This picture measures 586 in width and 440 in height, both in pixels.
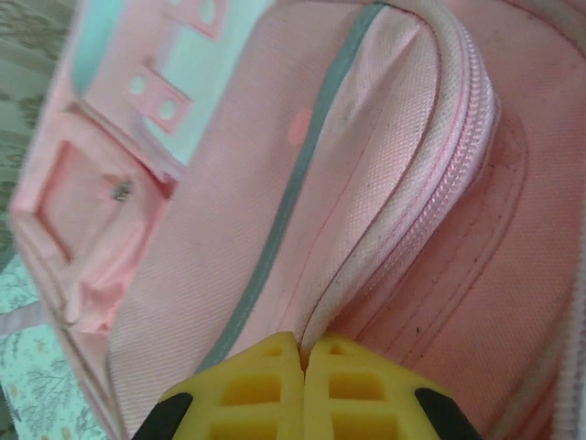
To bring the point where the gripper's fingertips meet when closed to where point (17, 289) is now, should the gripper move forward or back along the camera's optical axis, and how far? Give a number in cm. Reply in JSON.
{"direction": "forward", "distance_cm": 33.5}

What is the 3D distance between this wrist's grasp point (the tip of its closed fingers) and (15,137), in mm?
399

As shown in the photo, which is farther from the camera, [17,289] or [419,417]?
[17,289]

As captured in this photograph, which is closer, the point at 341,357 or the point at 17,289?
the point at 341,357

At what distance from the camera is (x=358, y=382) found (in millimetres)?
72

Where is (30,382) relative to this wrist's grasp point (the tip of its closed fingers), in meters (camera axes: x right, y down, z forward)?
(-0.312, 0.155, 0.319)

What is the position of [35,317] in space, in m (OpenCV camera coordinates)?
(-0.304, 0.113, 0.411)

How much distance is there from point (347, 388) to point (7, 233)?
1.739 feet

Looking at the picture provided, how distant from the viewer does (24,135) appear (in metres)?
0.356

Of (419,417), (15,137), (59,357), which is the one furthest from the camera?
(59,357)

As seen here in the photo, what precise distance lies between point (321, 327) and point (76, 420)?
0.417 metres

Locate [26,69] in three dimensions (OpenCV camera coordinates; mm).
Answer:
(-234, -131, 306)

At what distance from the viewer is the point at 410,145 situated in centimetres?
8.3

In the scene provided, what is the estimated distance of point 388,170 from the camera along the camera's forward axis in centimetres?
8.4

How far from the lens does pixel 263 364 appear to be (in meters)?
0.074

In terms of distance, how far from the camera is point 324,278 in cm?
8.6

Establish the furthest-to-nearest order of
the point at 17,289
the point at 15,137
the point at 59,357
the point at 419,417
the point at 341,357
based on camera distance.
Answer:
the point at 17,289 → the point at 59,357 → the point at 15,137 → the point at 341,357 → the point at 419,417

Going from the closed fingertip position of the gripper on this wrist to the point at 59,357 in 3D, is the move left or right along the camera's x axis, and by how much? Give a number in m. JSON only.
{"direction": "left", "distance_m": 0.263}

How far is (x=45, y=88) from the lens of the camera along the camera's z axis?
1.078ft

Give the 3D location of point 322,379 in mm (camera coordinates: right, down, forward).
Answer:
(5, 30, 68)

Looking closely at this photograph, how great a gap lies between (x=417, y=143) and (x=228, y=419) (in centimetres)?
6.9

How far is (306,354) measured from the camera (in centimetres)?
7.9

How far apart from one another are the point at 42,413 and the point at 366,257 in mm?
486

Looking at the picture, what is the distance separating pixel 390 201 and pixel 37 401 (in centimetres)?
50.0

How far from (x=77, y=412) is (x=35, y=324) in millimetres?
116

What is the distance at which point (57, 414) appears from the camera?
1.275ft

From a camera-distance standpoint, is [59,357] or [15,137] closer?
[15,137]
